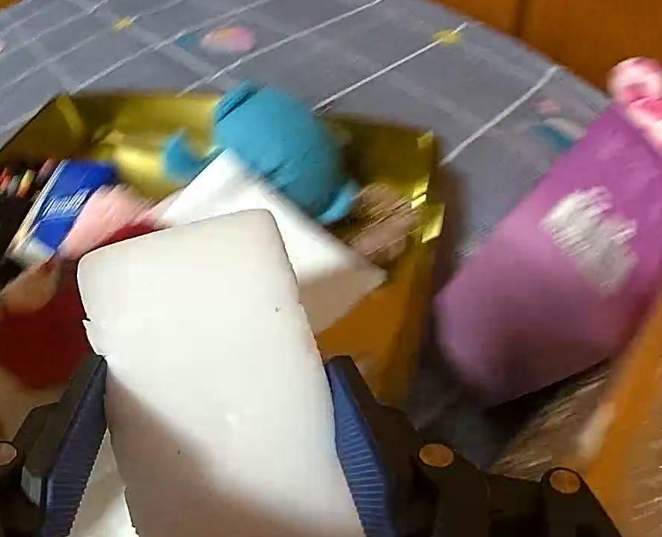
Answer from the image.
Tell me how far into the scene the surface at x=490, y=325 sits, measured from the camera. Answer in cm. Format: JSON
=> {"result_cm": 17.3}
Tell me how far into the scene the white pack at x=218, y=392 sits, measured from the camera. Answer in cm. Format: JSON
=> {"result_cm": 10.8}
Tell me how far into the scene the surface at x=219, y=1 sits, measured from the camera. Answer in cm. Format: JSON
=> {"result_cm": 47.9}
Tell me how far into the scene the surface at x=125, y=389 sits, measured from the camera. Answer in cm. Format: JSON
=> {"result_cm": 10.3}
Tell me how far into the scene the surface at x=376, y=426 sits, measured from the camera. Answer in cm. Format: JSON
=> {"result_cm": 9.4}
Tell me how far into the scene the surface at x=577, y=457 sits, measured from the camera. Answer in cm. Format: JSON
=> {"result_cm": 10.6}
